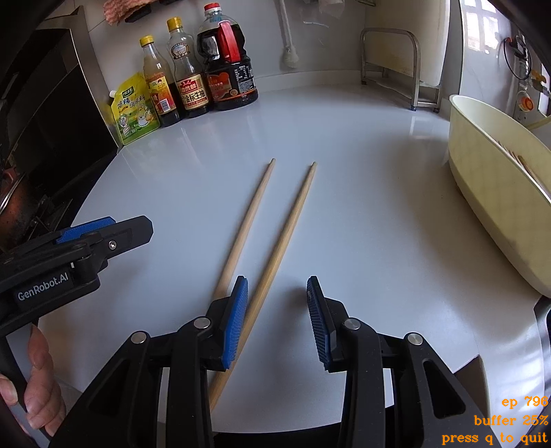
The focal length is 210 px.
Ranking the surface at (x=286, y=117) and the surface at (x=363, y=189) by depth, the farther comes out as the surface at (x=286, y=117).
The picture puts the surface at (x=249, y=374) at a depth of 0.100m.
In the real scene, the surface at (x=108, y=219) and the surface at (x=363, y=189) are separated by 0.227m, point to point.
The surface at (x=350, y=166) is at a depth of 0.198m.
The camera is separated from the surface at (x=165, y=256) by 0.163m.
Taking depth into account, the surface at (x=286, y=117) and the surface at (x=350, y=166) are 0.168m apart.
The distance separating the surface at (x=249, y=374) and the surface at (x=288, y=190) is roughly 0.150m.
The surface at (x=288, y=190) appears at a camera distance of 0.188m.
